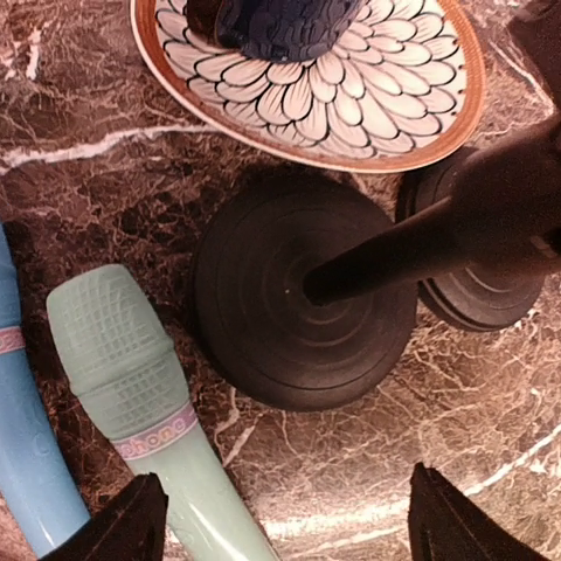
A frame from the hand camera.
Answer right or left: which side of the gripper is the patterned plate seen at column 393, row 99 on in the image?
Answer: right
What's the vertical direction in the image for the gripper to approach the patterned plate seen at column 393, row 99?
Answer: up
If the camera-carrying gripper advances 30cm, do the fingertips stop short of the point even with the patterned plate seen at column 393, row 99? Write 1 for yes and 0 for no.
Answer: 0
